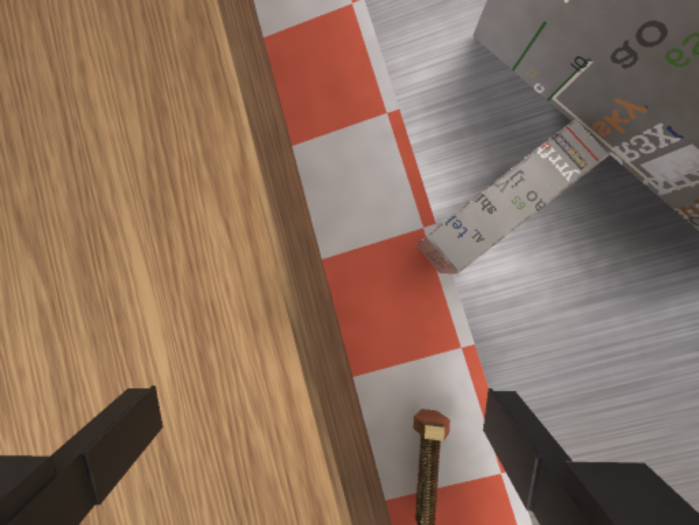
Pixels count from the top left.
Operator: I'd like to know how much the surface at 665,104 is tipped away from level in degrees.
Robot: 90 degrees
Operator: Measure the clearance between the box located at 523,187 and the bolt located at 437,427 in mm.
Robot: 58 mm
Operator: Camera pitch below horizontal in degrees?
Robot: 84 degrees
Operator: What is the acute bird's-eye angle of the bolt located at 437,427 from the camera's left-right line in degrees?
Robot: 86 degrees
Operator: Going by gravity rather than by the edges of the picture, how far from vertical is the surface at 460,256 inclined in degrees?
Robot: 90 degrees
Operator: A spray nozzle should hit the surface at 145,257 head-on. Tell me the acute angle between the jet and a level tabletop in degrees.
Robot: 90 degrees
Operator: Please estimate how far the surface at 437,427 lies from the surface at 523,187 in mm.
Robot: 92 mm
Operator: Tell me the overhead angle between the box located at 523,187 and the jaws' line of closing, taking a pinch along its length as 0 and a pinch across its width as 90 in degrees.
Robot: 39 degrees
